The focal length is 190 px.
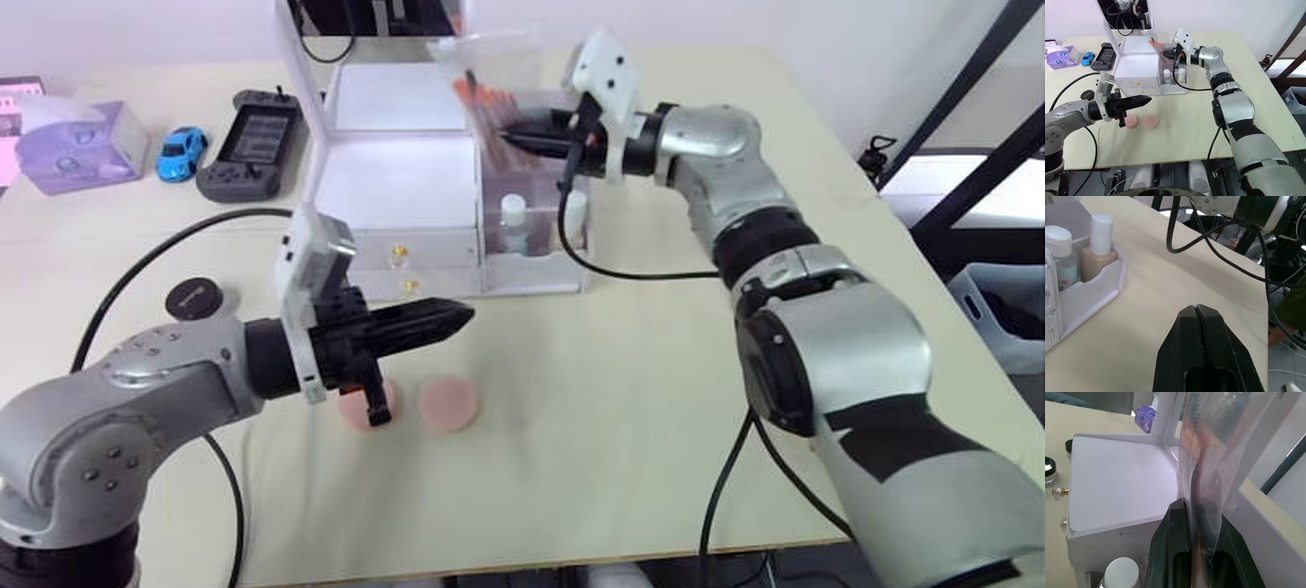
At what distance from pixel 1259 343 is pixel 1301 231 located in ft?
0.66

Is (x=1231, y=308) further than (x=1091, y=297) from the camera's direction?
Yes

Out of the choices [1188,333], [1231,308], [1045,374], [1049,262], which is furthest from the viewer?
[1231,308]

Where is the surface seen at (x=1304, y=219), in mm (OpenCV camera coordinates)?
(144, -83, 205)

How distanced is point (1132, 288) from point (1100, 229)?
13.0cm

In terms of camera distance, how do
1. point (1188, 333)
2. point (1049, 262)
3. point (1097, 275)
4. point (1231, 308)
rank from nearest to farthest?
point (1188, 333) < point (1049, 262) < point (1097, 275) < point (1231, 308)

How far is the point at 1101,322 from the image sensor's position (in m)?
0.26

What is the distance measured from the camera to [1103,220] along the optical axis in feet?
0.71

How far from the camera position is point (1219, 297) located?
1.280 ft

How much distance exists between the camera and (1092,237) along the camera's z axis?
220 millimetres

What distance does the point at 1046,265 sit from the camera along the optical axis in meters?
0.14

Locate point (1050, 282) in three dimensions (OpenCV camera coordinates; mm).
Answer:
(-100, -9, 150)

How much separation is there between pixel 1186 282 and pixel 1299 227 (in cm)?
22.1

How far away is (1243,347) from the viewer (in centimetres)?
6.6

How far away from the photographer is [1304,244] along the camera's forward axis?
0.22 m

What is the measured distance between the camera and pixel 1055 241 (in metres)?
0.17

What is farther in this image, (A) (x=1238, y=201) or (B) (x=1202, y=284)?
(B) (x=1202, y=284)

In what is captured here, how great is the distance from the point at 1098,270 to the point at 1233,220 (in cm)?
19.3

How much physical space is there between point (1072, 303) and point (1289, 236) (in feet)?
0.89

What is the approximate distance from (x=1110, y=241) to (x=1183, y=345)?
20.9 centimetres

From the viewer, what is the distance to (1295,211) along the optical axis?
21.0 cm

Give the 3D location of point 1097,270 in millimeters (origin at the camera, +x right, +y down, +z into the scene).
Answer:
(-101, -30, 242)
